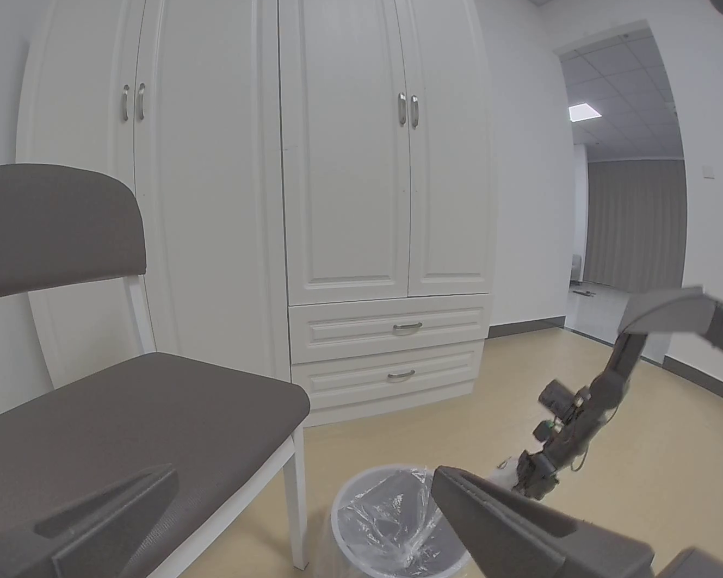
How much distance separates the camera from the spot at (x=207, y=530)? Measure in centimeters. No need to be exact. 18 cm
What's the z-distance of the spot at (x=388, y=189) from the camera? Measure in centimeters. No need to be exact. 87 cm
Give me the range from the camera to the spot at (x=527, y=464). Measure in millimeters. 449 mm
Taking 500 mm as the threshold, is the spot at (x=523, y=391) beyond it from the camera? yes
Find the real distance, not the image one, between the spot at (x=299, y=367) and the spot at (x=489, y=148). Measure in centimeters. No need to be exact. 104 cm
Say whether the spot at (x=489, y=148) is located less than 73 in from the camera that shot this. yes
